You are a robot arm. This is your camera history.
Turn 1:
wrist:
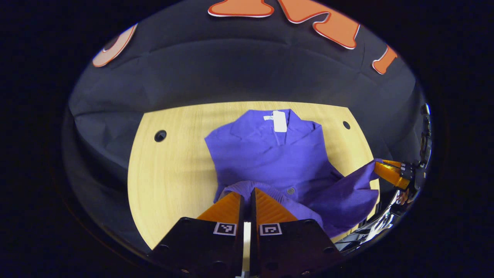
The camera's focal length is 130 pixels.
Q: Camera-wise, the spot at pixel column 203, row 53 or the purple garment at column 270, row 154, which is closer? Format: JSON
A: {"result": "spot at pixel column 203, row 53"}
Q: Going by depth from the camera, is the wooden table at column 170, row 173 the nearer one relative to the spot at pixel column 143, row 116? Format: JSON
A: {"result": true}
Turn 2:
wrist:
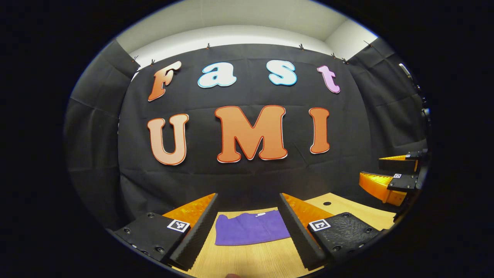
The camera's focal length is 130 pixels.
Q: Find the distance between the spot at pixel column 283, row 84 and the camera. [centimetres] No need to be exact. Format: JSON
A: {"result_cm": 66}
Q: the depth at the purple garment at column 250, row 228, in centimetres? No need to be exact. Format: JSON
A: {"result_cm": 50}
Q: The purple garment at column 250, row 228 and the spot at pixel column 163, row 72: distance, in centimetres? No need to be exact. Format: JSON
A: {"result_cm": 133}
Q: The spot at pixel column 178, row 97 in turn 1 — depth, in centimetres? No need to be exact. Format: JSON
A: {"result_cm": 35}
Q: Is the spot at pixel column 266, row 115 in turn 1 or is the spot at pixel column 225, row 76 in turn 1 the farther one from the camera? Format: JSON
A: {"result": "spot at pixel column 266, row 115 in turn 1"}
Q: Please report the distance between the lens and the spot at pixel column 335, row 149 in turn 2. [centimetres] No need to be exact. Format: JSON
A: {"result_cm": 69}
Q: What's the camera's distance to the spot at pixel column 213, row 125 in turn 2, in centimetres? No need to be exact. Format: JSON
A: {"result_cm": 67}
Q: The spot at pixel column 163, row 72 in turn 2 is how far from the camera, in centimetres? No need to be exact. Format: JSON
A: {"result_cm": 65}
